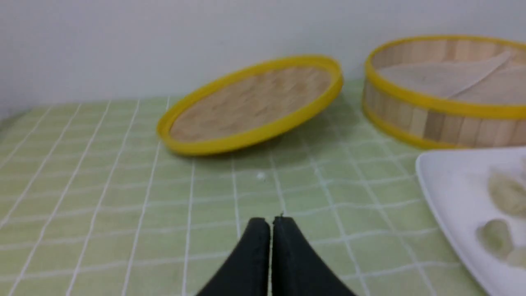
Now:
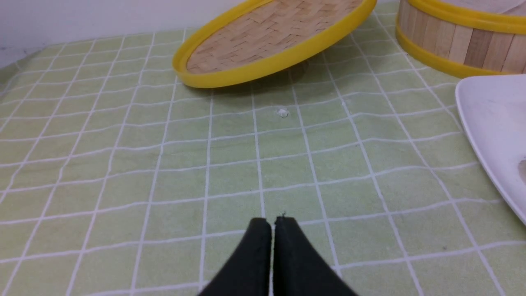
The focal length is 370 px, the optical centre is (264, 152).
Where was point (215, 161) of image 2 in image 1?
[196, 222]
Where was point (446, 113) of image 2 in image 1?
[410, 181]
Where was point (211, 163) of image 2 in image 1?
[192, 224]
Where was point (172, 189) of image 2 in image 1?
[153, 250]
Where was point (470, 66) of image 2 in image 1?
[429, 140]
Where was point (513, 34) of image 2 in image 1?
[463, 116]
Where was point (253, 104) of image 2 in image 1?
[233, 169]
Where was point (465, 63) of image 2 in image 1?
[424, 137]
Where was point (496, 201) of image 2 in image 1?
[456, 265]
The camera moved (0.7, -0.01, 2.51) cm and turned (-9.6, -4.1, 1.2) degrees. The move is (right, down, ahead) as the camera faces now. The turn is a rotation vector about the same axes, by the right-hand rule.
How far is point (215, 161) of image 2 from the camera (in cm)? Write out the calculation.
In image 1: (196, 222)
Lens distortion: small
Without the rotation = (196, 222) rotated by (9.6, 4.1, -1.2) degrees = (225, 160)
Shift in x = 225 − 215 = 10 px
Pixels from centre = 225 − 264 = -39 px
Depth = (focal length × move right − pixels from centre × move ahead) ÷ shift = (370 × 0.7 − (-39) × 2.51) ÷ 10 = (259 − (-97.89)) ÷ 10 = 356.89 ÷ 10 = 35.7 cm
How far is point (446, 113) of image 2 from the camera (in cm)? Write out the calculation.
In image 1: (410, 181)
Lens distortion: small
Without the rotation = (410, 181) rotated by (9.6, 4.1, -1.2) degrees = (442, 115)
Shift in x = 442 − 446 = -4 px, too small to triangulate
Depth ≈ 36.7 cm
